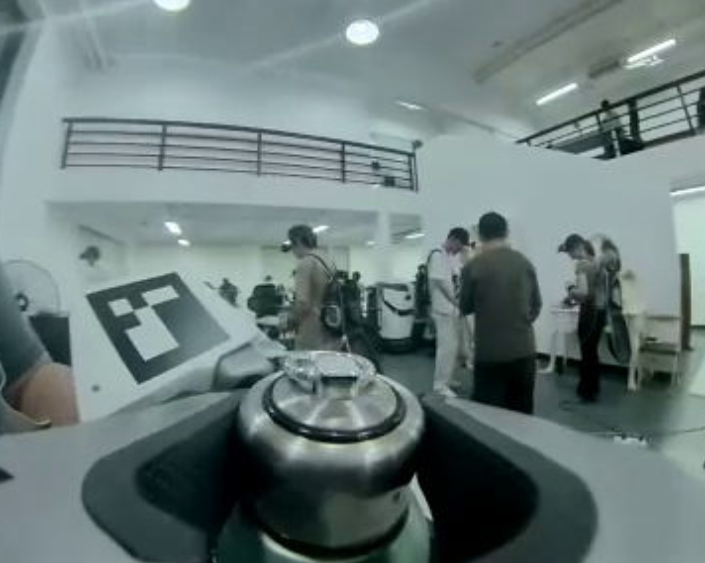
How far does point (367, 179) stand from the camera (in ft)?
17.895

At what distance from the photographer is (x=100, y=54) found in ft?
9.578

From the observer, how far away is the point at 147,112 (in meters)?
3.549

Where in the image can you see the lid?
(327, 458)

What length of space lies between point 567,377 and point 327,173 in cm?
459.7

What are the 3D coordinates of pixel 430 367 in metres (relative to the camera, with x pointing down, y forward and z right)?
(1.125, 3.814, 1.013)

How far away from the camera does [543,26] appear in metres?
3.943

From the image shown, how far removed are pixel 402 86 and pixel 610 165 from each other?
14.847 feet

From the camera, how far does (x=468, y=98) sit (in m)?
6.245

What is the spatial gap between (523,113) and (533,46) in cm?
274.2

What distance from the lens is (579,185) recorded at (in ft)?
9.862

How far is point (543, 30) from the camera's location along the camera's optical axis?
4.015m

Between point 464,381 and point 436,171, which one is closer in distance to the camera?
point 464,381

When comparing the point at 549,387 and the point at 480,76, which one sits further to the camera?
the point at 480,76

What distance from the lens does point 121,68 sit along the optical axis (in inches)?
129.83

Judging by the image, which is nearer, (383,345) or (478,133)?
(383,345)

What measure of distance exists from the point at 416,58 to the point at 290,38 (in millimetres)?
2537

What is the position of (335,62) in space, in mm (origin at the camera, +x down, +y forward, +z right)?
(-4106, 4747, -281)
